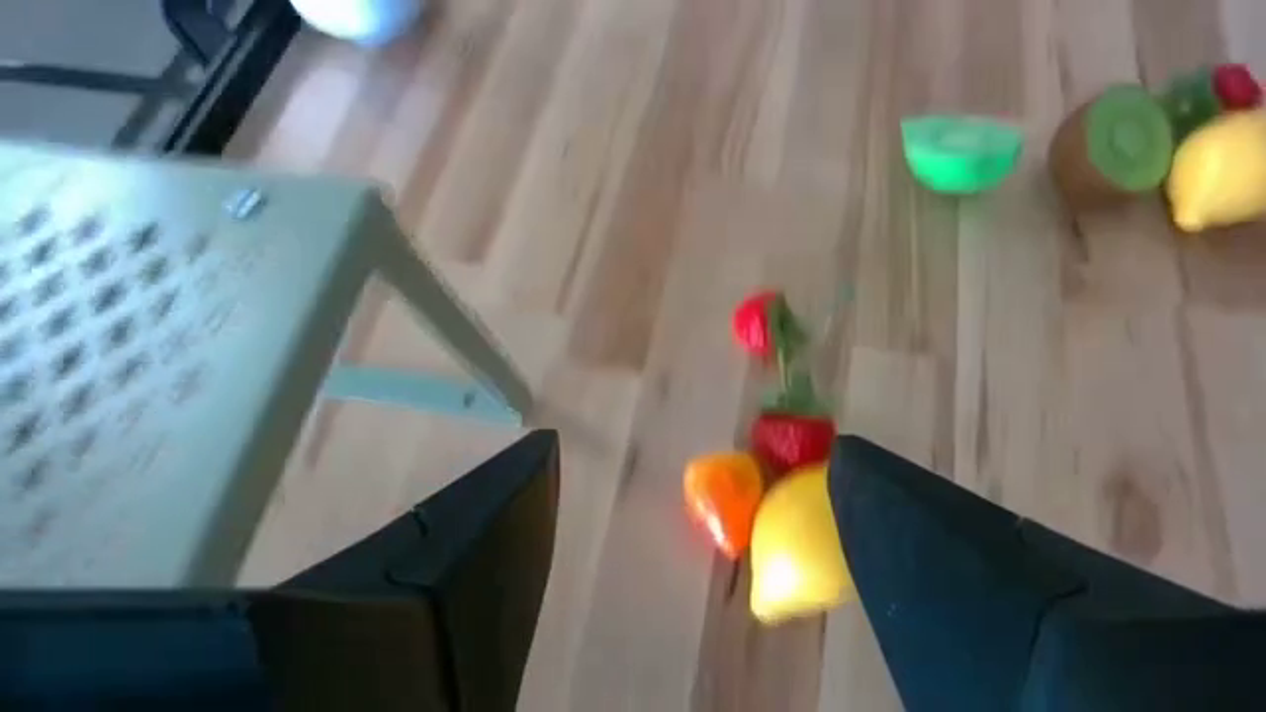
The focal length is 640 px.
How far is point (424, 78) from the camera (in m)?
0.388
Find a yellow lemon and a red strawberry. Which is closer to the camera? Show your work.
Yellow lemon: pixel (802, 582), depth ≈ 21.4 cm
Red strawberry: pixel (788, 442), depth ≈ 24.1 cm
Compare the depths: 21.4 < 24.1
Closer: yellow lemon
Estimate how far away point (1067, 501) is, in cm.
24.4
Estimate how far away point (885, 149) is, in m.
0.326
